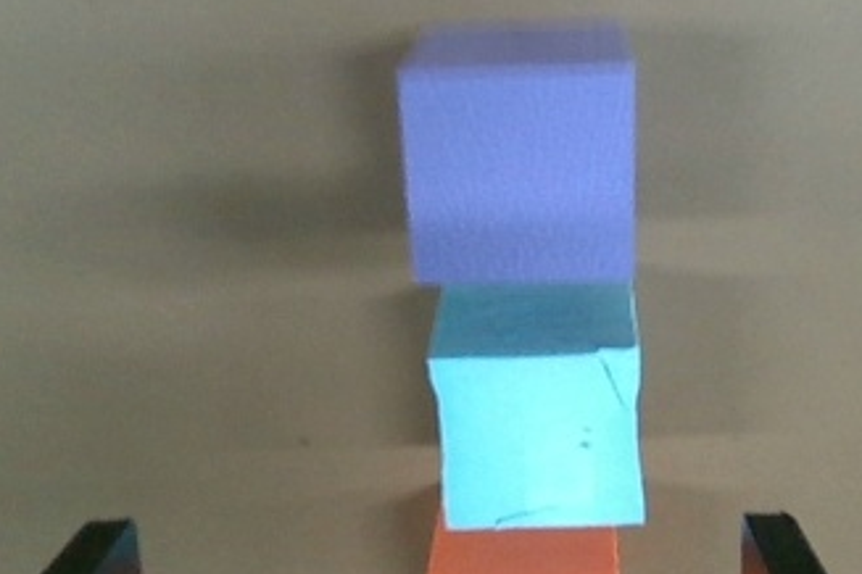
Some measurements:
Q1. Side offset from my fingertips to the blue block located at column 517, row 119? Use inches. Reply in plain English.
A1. For the blue block located at column 517, row 119: 0.5 inches right.

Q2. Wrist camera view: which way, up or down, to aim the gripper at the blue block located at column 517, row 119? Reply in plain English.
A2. Move the hand up.

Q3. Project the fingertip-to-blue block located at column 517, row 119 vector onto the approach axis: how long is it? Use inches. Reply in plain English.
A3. 3.8 inches from the fingertips.

